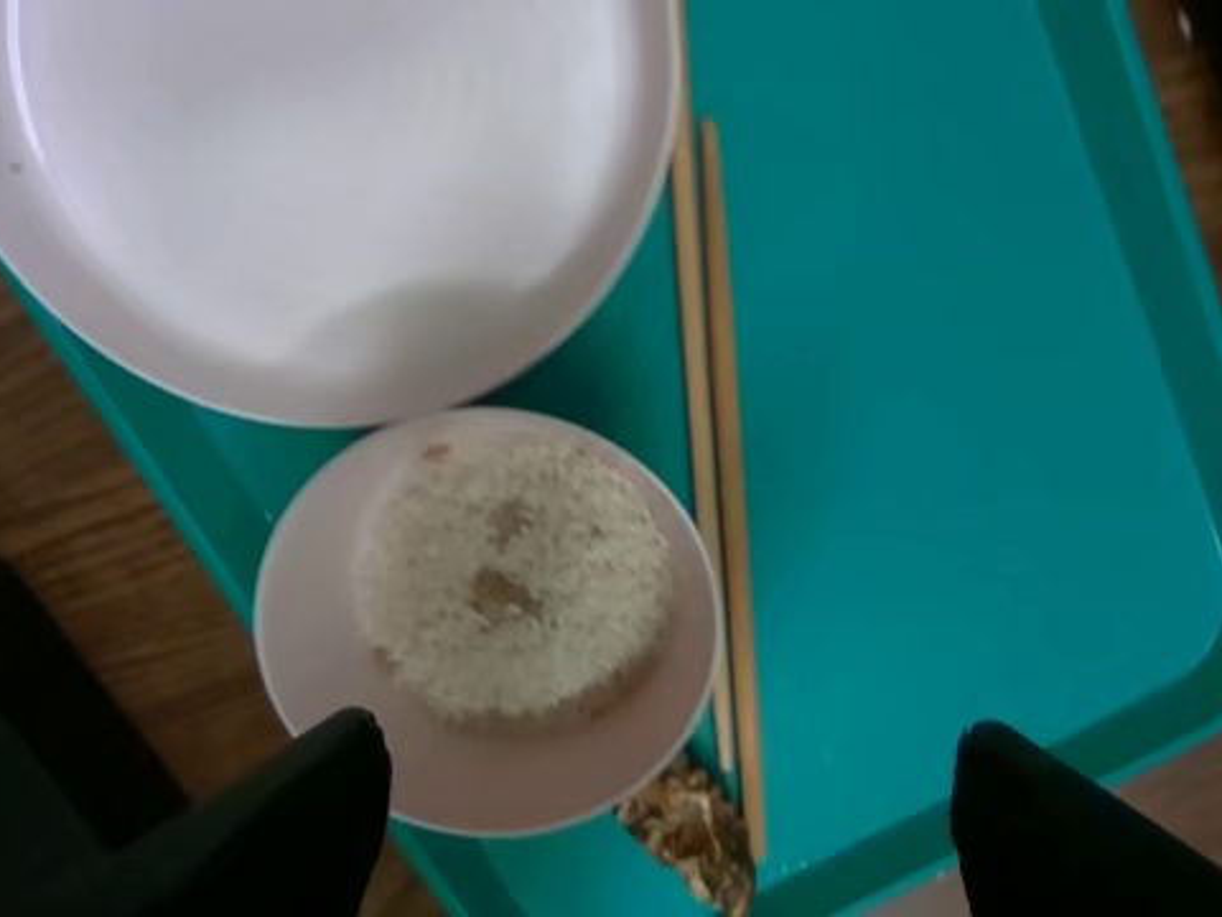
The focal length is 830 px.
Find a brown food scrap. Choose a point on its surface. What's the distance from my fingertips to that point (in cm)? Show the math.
Where the fingertips would meet: at (667, 753), depth ~ 9.5 cm
Brown food scrap: at (681, 816), depth ~ 26.6 cm
Forward = object depth - fingertip depth = 26.6 - 9.5 = 17.1 cm
Right of the fingertips ~ 0.3 cm
Down from the fingertips ~ 8.1 cm
Total distance = sqrt(forward**2 + right**2 + down**2) = sqrt(17.1**2 + 0.3**2 + 8.1**2) = 18.9 cm
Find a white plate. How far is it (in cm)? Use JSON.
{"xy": [311, 194], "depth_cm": 22.7}
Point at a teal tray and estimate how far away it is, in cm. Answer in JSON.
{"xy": [1024, 559], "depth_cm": 27.6}
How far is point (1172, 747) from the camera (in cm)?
28.0
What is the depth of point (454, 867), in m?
0.270
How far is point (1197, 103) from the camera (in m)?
0.248
